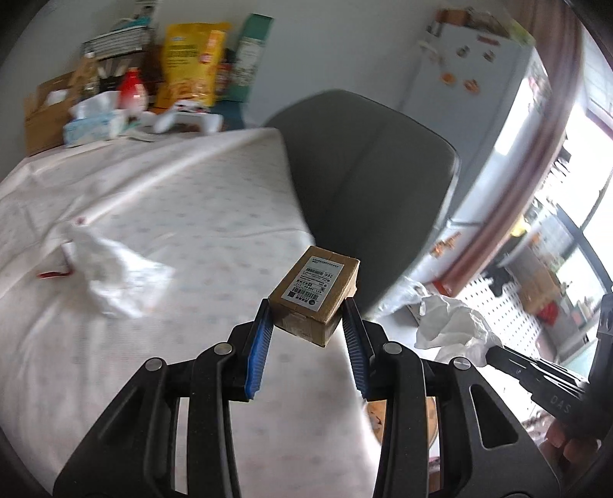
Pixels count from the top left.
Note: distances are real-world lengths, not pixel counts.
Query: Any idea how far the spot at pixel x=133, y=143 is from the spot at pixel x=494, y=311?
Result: The distance is about 224.7 centimetres.
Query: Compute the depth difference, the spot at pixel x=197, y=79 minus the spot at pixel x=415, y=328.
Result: Just about -63.1 centimetres.
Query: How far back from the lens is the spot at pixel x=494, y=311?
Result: The camera is 140.8 centimetres from the spot at pixel x=494, y=311.
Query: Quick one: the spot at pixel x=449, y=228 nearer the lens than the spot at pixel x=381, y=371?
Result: no
